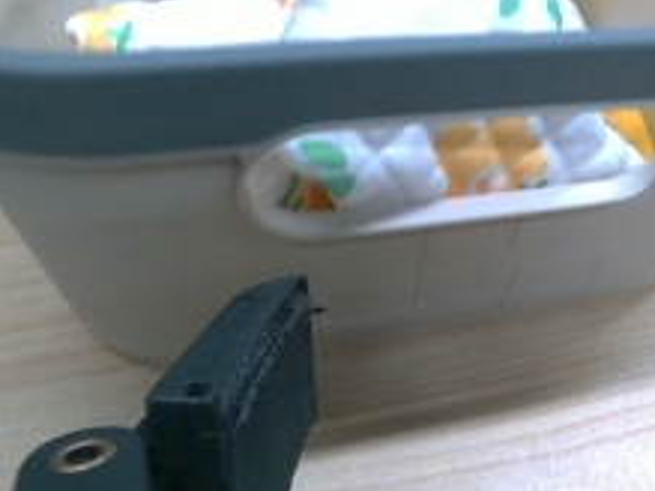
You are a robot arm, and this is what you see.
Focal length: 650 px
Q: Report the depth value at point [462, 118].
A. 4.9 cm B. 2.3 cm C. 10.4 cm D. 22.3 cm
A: C. 10.4 cm
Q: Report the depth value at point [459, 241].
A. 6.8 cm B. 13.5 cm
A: B. 13.5 cm
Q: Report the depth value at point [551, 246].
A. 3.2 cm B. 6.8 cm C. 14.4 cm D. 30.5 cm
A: C. 14.4 cm
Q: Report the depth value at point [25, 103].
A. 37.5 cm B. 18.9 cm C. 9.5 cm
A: C. 9.5 cm
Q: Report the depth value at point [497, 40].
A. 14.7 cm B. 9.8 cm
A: B. 9.8 cm
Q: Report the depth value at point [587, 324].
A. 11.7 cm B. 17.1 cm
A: B. 17.1 cm
